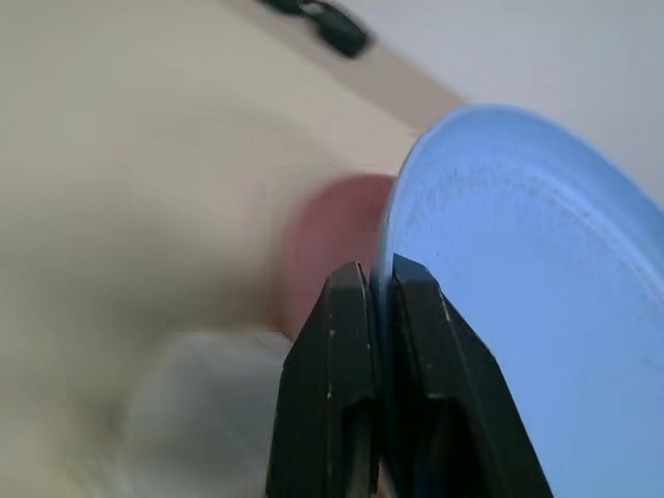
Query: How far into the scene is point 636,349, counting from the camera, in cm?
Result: 17.8 cm.
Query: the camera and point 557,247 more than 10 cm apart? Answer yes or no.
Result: Yes.
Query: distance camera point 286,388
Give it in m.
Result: 0.063 m.
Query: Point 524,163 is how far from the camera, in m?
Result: 0.174 m.
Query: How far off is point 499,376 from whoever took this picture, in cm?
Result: 6.4 cm.
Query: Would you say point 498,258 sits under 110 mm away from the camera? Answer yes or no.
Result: No.
